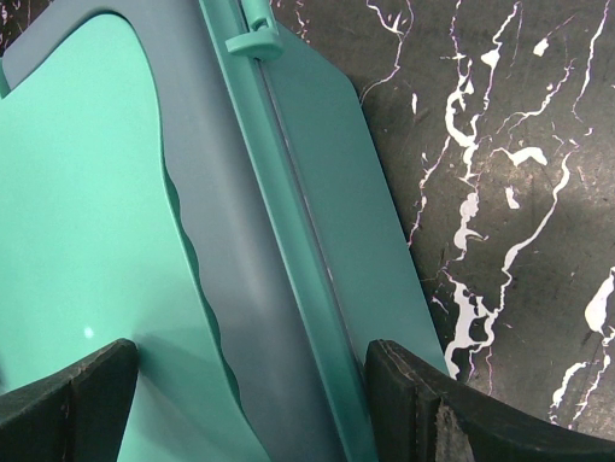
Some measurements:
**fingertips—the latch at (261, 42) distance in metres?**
0.090 m

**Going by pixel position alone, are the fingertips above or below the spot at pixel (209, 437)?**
above

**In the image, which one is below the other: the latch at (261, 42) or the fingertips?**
the fingertips

